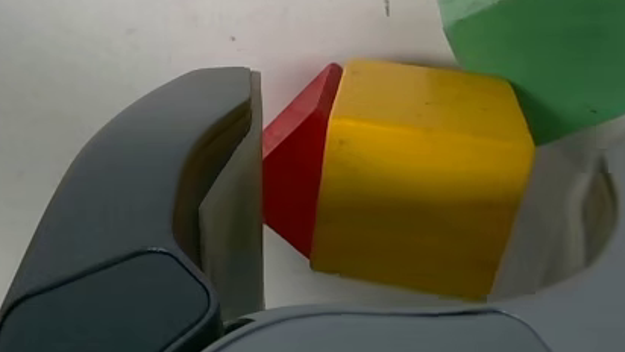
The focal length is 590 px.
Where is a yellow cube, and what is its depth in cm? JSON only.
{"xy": [428, 144], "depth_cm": 11.3}
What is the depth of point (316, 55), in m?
0.192
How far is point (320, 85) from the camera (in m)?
0.175
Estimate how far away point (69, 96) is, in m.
0.222
